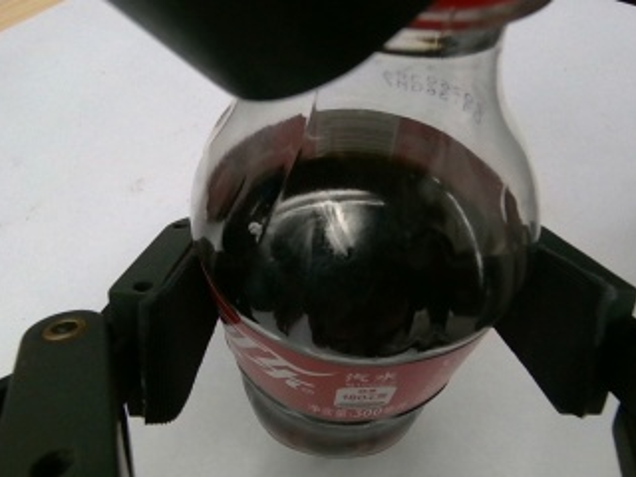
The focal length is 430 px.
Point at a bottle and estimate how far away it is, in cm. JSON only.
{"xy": [364, 223], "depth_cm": 6.6}
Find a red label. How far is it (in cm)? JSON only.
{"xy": [336, 392], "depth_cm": 8.0}
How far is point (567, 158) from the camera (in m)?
0.258
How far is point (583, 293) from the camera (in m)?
0.076
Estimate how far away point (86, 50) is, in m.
0.325
